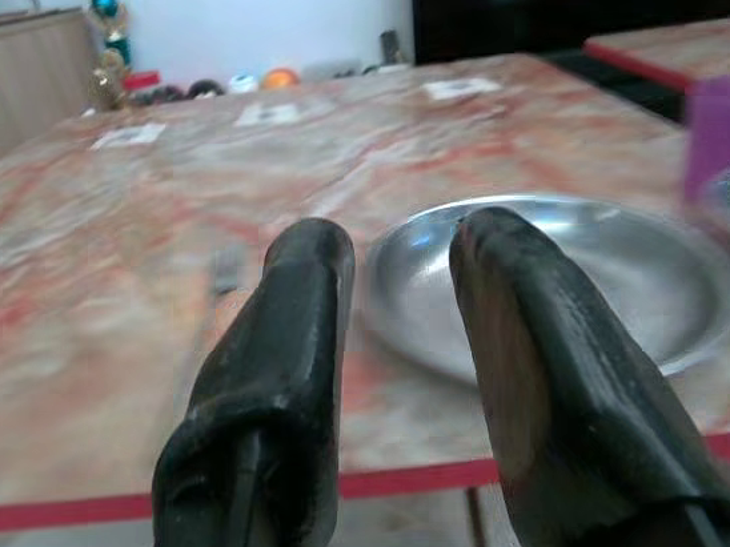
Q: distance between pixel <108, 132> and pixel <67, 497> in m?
0.734
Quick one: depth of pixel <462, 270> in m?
0.095
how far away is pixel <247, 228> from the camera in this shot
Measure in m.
0.468
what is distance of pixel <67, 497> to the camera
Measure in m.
0.242
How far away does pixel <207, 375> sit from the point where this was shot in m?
0.068
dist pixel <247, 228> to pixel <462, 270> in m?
0.393
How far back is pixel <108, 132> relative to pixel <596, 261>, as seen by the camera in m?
0.498
